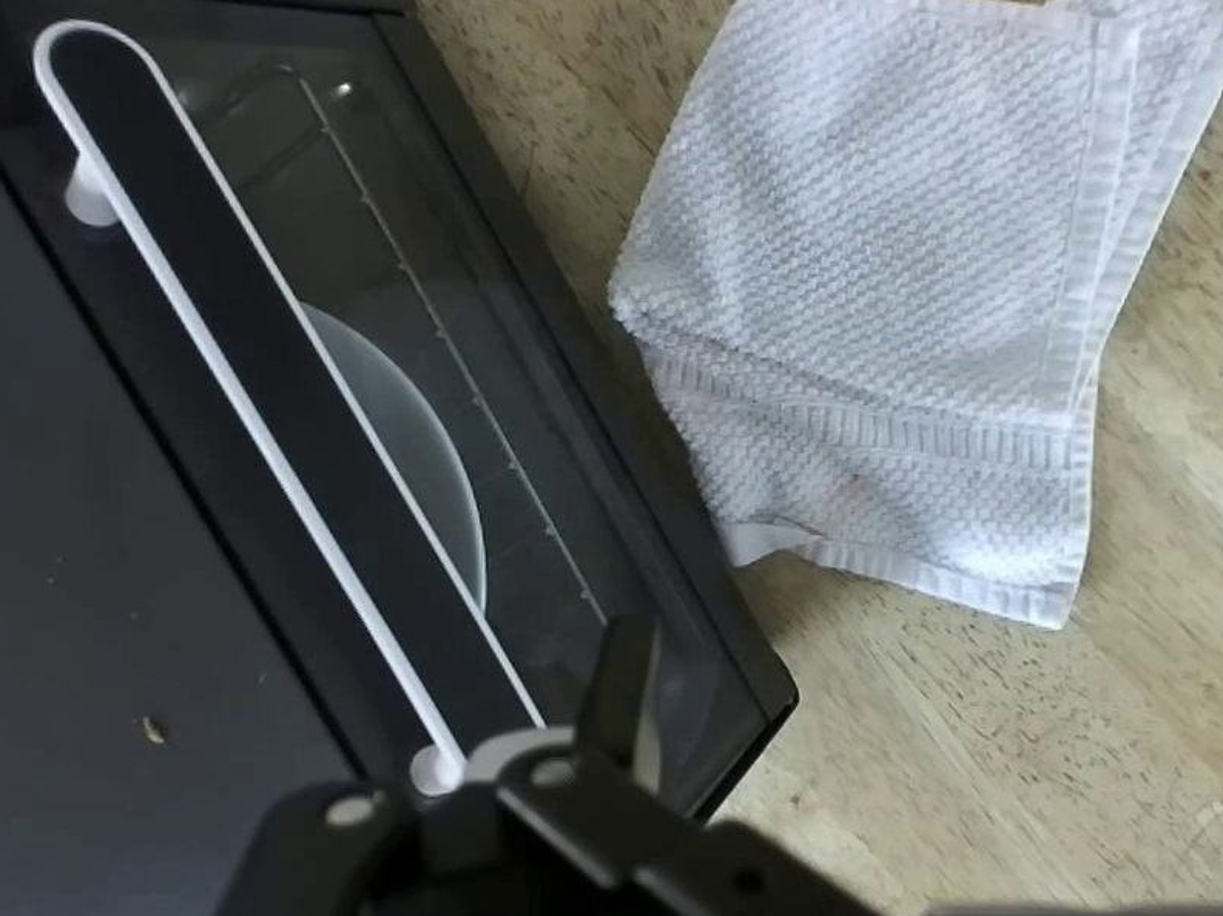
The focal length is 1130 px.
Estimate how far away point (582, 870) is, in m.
0.100
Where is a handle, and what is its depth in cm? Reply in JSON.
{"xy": [148, 184], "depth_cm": 23.2}
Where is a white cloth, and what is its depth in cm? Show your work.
Position in the image: (923, 158)
Edges: (659, 156), (1122, 303)
Size in pixels = √((1122 - 659)² + (303 - 156)²) = 486 px
True size ≈ 16.4 cm
Depth = focal length × true size / size in pixels = 1130 × 16.4 / 486 = 38.1 cm
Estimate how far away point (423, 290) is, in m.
0.353
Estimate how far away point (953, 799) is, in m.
0.441
